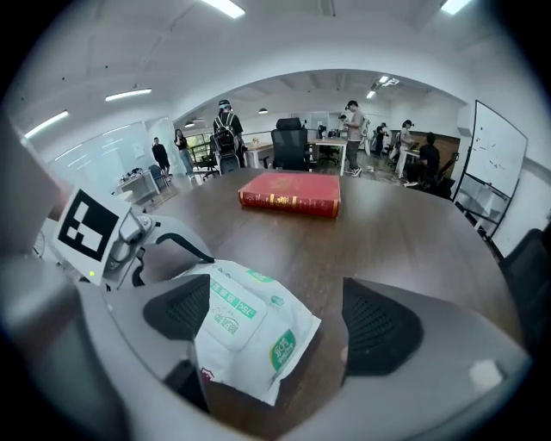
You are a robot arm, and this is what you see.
**Question:** Which has more distance from the camera: the spot at pixel (259, 145) or the pack at (250, 332)?
Options: the pack at (250, 332) | the spot at pixel (259, 145)
**Answer:** the spot at pixel (259, 145)

**Question:** depth of the spot at pixel (357, 267)
Options: 194 millimetres | 56 millimetres | 105 millimetres
**Answer:** 194 millimetres

**Question:** What distance is the spot at pixel (319, 289) from the camera at?
Options: 317 millimetres | 175 millimetres
**Answer:** 175 millimetres

**Question:** Report the depth difference of the spot at pixel (342, 191) with respect to the spot at pixel (290, 277).
Options: 229 millimetres | 115 millimetres
**Answer:** 229 millimetres

**Question:** What's the depth to the spot at pixel (373, 129)?
Options: 4136 millimetres | 2017 millimetres
**Answer:** 4136 millimetres

**Question:** Depth reading at the spot at pixel (331, 323)?
Options: 308 millimetres | 133 millimetres | 88 millimetres | 203 millimetres
**Answer:** 133 millimetres

